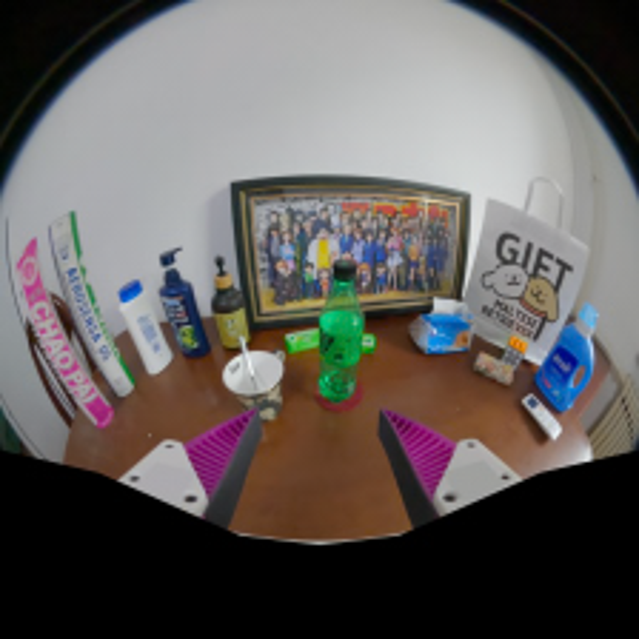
the blue container at [178, 300] vs the cup farther: blue container
deeper object, the green bottle vs the gift bag: gift bag
breadth of the green bottle (inches): 2.1
real distance the cup at [263, 395] to the blue container at [178, 300] (inches): 10.2
